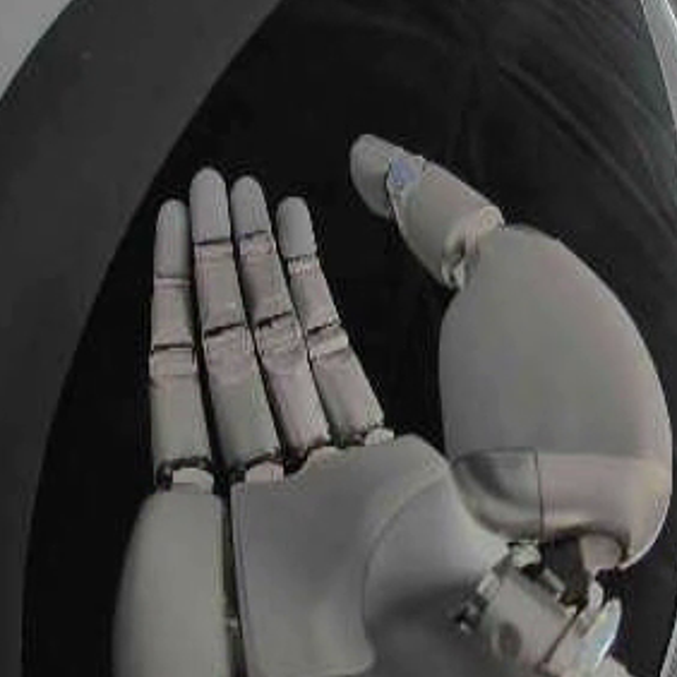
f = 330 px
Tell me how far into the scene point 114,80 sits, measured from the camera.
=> 15.5 centimetres
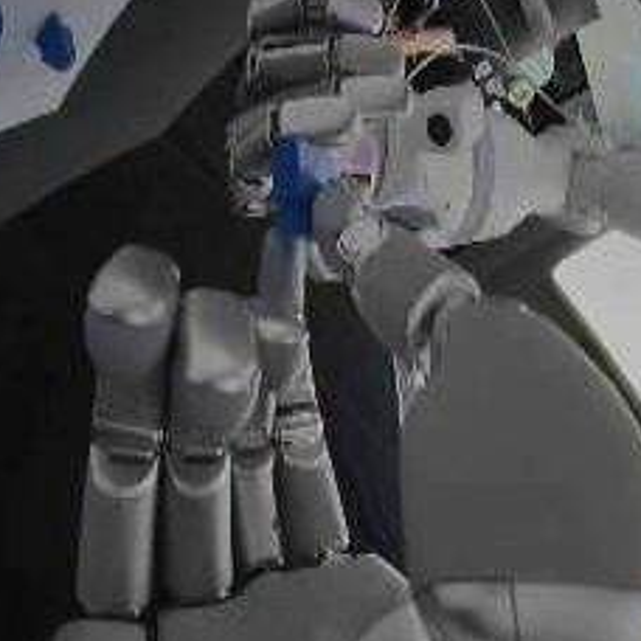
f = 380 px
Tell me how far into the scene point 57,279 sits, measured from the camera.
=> 73.2 centimetres
